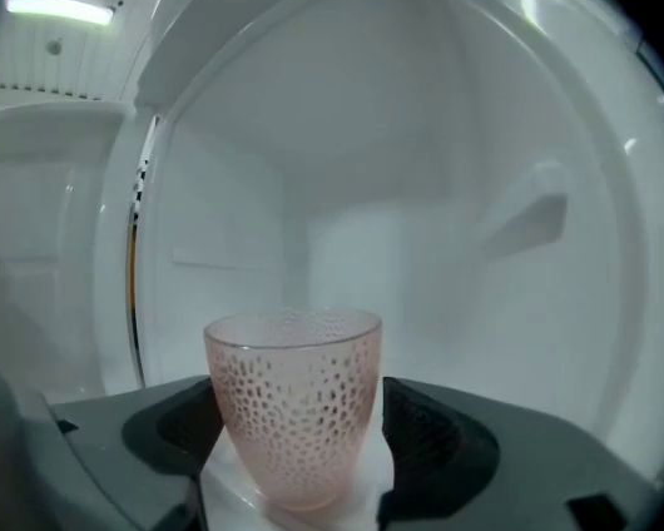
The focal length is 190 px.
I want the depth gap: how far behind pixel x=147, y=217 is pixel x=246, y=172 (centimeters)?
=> 9.2
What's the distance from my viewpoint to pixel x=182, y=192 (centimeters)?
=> 15.3
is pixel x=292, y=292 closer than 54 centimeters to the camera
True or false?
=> True.
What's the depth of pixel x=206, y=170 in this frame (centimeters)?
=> 17.3
